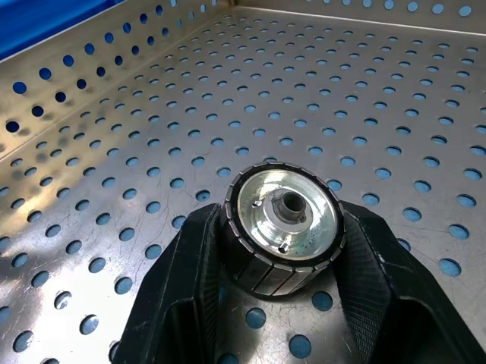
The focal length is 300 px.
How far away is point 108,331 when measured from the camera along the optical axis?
9.2cm

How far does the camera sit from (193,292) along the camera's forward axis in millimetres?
60

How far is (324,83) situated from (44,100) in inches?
6.14

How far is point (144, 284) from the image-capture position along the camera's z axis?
0.064m

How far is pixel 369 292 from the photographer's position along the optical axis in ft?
0.222

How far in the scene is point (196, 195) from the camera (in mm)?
125

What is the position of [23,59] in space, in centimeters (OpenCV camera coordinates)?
(-10.7, -6.2, 14.8)

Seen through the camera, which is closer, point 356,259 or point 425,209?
point 356,259

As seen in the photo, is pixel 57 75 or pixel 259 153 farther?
pixel 57 75

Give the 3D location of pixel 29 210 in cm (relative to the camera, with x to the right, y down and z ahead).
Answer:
(-9.2, 1.2, 13.0)

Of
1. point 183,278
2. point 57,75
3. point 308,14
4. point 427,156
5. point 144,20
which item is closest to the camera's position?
point 183,278

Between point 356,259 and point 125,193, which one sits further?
point 125,193

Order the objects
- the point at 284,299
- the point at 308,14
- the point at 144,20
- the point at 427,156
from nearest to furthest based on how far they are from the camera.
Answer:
the point at 284,299 < the point at 427,156 < the point at 144,20 < the point at 308,14

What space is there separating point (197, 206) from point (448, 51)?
6.96 inches

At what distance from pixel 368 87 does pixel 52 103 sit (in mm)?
176

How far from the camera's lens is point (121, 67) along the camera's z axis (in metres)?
0.195

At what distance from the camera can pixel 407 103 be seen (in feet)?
0.491

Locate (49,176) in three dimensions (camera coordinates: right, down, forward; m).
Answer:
(-0.091, -0.003, 0.143)

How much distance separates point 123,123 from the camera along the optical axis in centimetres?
16.5

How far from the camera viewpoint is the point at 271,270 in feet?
0.254

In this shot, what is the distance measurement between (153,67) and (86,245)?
0.140 m

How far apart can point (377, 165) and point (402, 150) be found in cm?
1.5

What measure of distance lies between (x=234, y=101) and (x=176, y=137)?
4.0 centimetres
